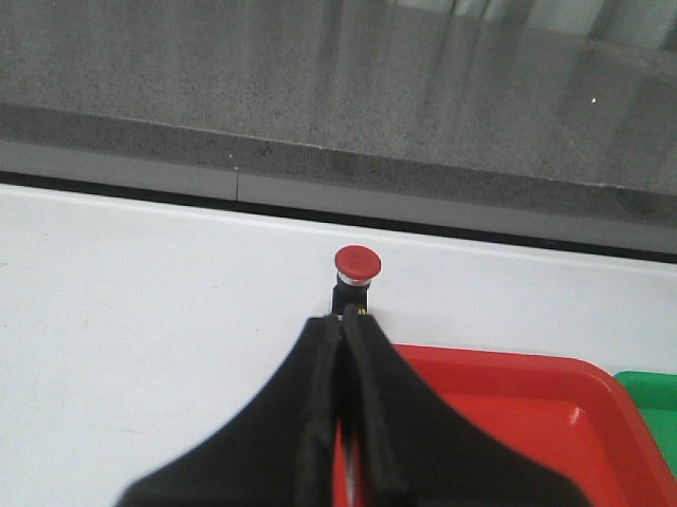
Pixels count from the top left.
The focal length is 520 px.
Q: Depth order question: does point column 512, row 383 come after point column 369, row 321 going away from the camera? True or false?
A: true
Q: From where this photo was taken, how far away is point column 214, row 326, in cm? Reply in plain English.
A: About 44.3 centimetres.
Q: Report the depth value at point column 74, row 330. Report lengths in cm. Reply in plain English.
A: That's 41.9 centimetres.
Q: Can you see whether point column 395, row 464 or point column 111, row 373 is farther from the camera? Reply in plain English.
A: That's point column 111, row 373.
Q: Check whether the distance from the camera to point column 483, row 462 is below 10 centimetres. True or false?
A: true
Q: How far off is point column 512, row 383 from point column 74, row 330, in cm? Reply in plain English.
A: Roughly 35.5 centimetres in a straight line.
Q: I need the actual distance from point column 483, row 462 to point column 369, row 321, not the on-screen one. Report lengths in cm. Reply in plain English.
A: Approximately 5.3 centimetres.
